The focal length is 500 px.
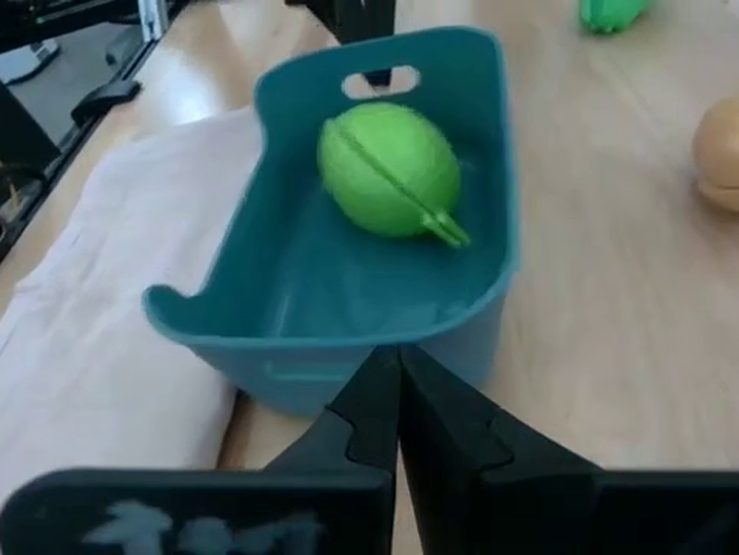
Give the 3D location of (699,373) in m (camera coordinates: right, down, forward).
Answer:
(0.096, 0.028, 0.149)

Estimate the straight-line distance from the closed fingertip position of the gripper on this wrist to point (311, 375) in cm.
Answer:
3.3

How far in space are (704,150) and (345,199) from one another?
12.7cm

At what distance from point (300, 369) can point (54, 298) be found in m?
0.16

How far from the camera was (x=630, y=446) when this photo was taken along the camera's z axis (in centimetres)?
14.0

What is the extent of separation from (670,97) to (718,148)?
0.08 m

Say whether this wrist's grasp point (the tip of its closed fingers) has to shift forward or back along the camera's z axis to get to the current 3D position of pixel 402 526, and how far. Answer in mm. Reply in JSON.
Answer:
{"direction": "forward", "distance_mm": 27}

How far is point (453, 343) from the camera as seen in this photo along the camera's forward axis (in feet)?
0.40

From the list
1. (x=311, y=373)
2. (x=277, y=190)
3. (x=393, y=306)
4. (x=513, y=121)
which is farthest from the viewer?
(x=513, y=121)

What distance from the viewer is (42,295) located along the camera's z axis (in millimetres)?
226

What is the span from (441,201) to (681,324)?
0.09 metres

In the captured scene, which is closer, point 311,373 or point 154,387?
point 311,373

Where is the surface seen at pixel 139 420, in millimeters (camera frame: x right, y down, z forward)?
(-80, 49, 168)

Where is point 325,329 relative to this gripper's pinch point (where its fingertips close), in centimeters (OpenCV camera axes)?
(-2.2, 0.0, 7.8)

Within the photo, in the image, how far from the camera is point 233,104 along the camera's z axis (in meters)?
0.34

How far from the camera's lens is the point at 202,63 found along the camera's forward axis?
403mm

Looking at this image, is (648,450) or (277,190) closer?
(648,450)

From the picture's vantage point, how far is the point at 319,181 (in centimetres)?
23.6

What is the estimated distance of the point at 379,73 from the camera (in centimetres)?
22.3

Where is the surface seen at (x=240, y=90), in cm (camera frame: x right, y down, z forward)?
(-9.2, -13.4, 35.2)

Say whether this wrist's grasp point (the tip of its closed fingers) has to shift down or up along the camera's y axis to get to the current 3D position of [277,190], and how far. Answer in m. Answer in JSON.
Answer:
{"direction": "up", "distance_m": 0.057}

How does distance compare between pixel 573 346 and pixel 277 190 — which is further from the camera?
pixel 277 190

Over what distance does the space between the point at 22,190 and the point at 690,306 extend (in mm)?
367

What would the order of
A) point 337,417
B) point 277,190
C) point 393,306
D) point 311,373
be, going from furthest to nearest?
point 277,190 > point 393,306 > point 311,373 > point 337,417

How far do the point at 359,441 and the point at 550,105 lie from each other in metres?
0.24

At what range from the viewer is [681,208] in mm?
192

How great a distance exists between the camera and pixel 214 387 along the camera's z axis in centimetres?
17.3
